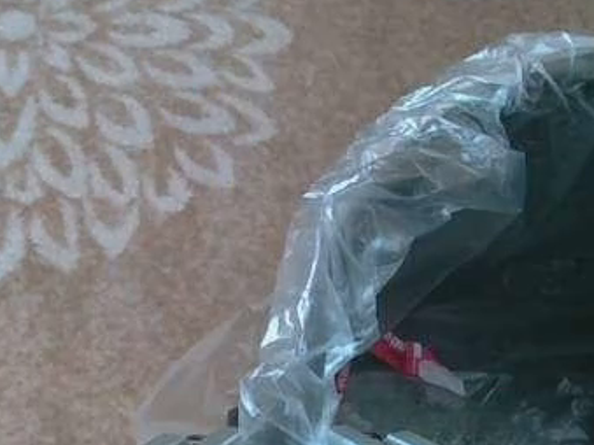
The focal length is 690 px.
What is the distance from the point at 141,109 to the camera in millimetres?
546

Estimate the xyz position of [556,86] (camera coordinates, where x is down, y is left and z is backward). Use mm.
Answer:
(-37, -70, -196)

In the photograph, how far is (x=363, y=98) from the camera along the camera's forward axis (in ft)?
1.958

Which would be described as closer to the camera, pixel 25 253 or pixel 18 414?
pixel 18 414

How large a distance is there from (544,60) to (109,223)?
0.371 m

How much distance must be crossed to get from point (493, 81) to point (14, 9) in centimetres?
48.9

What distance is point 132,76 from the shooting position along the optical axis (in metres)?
0.558

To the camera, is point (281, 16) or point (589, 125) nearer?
point (589, 125)

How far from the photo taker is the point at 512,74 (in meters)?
0.190

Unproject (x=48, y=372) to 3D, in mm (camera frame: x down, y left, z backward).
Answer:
(100, 166, -444)

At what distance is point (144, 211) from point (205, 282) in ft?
0.236

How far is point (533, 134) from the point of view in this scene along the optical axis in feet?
0.668

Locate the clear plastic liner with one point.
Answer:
(374, 251)

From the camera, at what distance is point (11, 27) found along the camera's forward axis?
1.813ft

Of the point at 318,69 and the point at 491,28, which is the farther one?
the point at 491,28

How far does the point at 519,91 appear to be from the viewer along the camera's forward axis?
19.0 centimetres

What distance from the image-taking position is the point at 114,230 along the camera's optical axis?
1.632 ft

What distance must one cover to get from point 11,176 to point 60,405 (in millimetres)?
176
